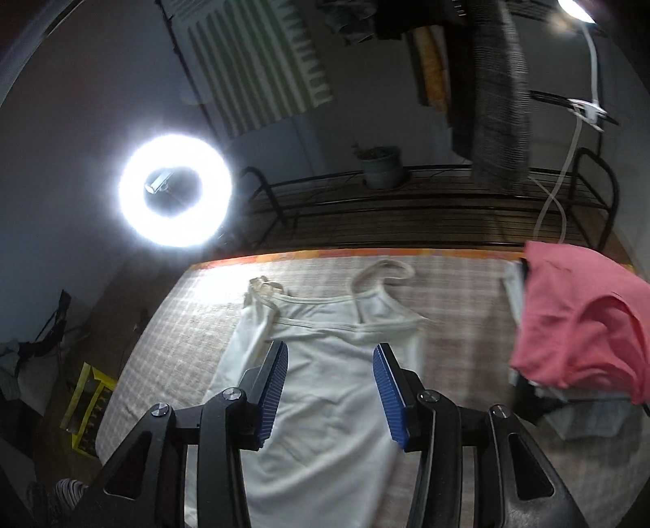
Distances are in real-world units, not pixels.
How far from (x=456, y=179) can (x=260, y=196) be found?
2.777 ft

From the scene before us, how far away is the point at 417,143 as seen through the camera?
3.396 ft

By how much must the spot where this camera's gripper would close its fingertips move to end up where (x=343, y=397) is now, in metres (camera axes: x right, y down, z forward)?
(0.017, 0.097, 0.140)

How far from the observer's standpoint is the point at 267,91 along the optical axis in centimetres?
60.1

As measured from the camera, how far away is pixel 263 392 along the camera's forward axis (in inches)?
3.07

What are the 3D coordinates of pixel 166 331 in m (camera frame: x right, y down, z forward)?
(-0.368, 0.112, 0.480)

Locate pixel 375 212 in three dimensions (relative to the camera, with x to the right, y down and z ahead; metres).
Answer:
(0.210, -0.302, 1.046)

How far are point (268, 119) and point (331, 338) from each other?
732 millimetres

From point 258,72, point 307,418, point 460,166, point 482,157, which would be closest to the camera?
point 307,418

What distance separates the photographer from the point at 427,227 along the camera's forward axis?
2.944 feet

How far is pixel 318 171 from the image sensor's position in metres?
1.349

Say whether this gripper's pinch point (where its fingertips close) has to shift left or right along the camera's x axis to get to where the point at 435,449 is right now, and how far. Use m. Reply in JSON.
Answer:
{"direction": "right", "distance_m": 0.027}

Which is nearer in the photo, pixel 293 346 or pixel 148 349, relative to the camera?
pixel 293 346

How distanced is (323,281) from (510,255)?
32.7cm

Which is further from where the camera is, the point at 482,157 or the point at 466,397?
the point at 482,157

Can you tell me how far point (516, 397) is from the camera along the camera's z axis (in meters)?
0.180

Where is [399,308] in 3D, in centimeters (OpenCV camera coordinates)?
(9.8, 3.5, 33.0)

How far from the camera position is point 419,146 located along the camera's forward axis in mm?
1043

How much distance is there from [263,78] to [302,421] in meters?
0.866

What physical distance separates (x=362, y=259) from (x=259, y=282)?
197mm

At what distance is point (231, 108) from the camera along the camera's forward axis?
66.6 cm

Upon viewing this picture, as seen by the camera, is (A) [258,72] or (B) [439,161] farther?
(B) [439,161]

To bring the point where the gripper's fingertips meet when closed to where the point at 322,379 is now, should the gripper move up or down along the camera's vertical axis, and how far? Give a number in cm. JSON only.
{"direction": "down", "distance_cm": 8.5}

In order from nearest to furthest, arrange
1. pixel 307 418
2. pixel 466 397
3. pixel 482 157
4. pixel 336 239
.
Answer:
pixel 466 397 < pixel 307 418 < pixel 482 157 < pixel 336 239

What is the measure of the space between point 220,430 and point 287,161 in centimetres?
150.6

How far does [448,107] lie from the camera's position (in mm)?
464

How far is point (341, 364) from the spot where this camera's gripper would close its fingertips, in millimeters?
188
